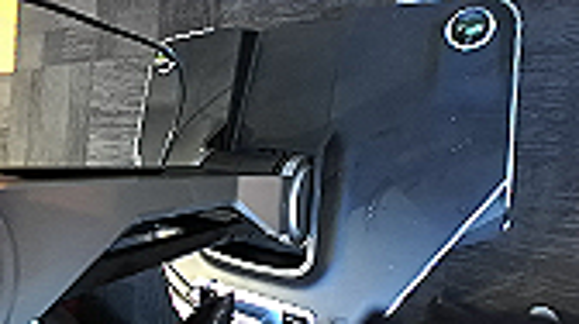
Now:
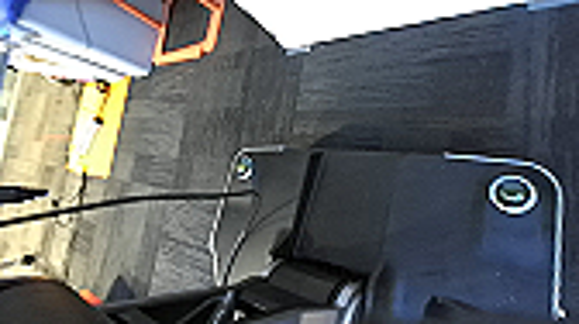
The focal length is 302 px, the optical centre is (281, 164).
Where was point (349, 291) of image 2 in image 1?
[294, 162]
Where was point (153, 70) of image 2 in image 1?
out of view
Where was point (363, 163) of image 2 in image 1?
[304, 35]
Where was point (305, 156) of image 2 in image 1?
[236, 37]
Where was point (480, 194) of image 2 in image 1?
[435, 37]
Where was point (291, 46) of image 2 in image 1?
out of view
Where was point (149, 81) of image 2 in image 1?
out of view
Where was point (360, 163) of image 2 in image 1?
[301, 36]
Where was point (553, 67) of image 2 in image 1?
out of view
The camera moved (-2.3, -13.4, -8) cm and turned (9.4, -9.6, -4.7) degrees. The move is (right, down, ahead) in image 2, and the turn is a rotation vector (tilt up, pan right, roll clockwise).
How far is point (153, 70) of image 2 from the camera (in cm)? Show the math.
Same point in image 1: out of view, so can't triangulate
Depth by eye ≈ 157.3 cm
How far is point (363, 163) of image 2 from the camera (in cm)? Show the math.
Same point in image 1: (304, 35)
Lens distortion: small
Without the rotation = (304, 35) rotated by (-9.4, 9.6, 4.7) degrees = (362, 92)
Shift in y = 92 − 163 = -71 px
Pixels from centre = 92 − 164 = -72 px
Depth = (focal length × move down − pixels from centre × move ahead) / shift = (302 × (-13.4) − (-72) × (-8)) / (-71) = (-4046.8 − 576) / (-71) = -4622.8 / (-71) = 65.1 cm
